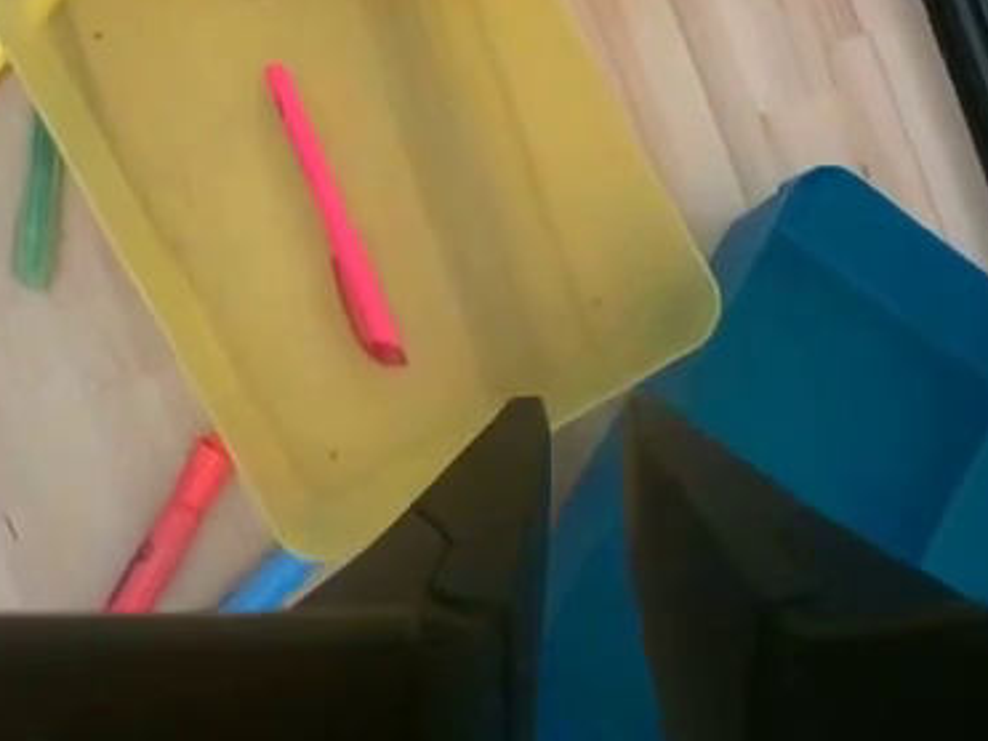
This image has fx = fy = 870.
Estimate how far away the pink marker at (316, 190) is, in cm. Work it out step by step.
Actual size ≈ 13.6 cm
Edges: (265, 70), (391, 364)
Size in the image = √((391 − 265)² + (364 − 70)²) = 320 px
Distance from the camera = focal length × actual size / size in the image = 870 × 13.6 / 320 = 37.0 cm
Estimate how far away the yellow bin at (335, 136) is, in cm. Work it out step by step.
Actual size ≈ 20.6 cm
Edges: (123, 257), (563, 8)
Size in the image = √((563 − 123)² + (257 − 8)²) = 506 px
Distance from the camera = focal length × actual size / size in the image = 870 × 20.6 / 506 = 35.4 cm
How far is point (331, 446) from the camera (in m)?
0.365
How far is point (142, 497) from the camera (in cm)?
34.9
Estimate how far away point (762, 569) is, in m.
0.065
